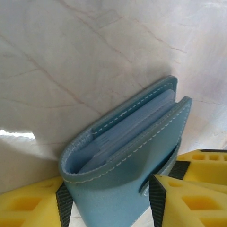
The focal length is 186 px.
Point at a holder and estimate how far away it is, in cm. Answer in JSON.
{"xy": [117, 165], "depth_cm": 7.4}
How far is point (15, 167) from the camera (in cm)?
6.9
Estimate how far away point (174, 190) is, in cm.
7.1
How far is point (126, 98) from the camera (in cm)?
9.2
